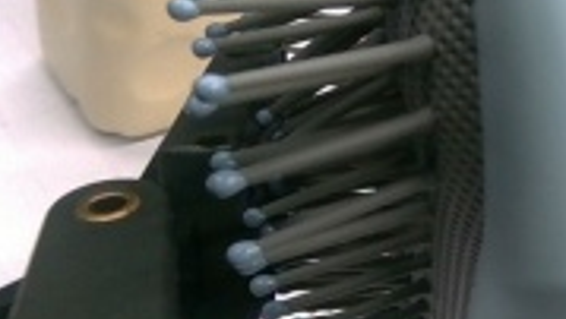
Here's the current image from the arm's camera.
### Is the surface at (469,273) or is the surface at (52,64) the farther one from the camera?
surface at (52,64)

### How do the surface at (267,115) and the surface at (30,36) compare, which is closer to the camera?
surface at (267,115)

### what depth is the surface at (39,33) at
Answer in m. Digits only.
0.336

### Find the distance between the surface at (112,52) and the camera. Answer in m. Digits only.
0.286

